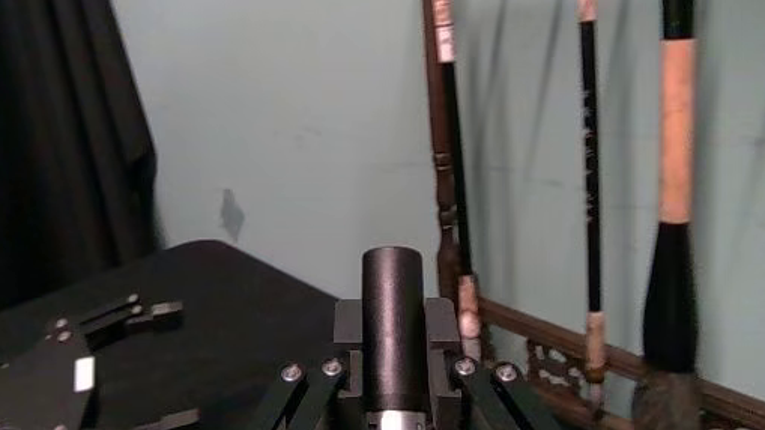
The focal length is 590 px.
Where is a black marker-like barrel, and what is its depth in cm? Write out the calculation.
Location: (394, 320)
Edge pixels: (392, 247), (396, 409)
Size in pixels = √((396 − 392)² + (409 − 247)²) = 162 px
Real size ≈ 4.0 cm
Distance = focal length × real size ÷ size in pixels = 590 × 4.0 ÷ 162 = 14.6 cm
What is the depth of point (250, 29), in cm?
64.2
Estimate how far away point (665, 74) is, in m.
0.251
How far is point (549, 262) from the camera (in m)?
0.412
